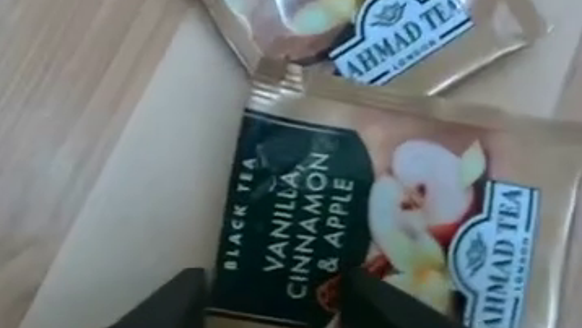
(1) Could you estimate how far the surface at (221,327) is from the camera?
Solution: About 3.9 inches.
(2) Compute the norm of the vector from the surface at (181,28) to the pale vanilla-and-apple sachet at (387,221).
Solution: About 2.3 inches.
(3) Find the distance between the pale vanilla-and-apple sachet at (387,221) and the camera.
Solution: About 4.3 inches.
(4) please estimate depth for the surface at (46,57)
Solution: About 4.1 inches.
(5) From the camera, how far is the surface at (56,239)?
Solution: About 3.9 inches.
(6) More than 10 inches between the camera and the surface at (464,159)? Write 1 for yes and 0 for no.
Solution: 0
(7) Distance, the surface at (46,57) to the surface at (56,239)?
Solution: About 1.5 inches.
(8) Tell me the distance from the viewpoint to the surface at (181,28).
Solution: About 4.4 inches.
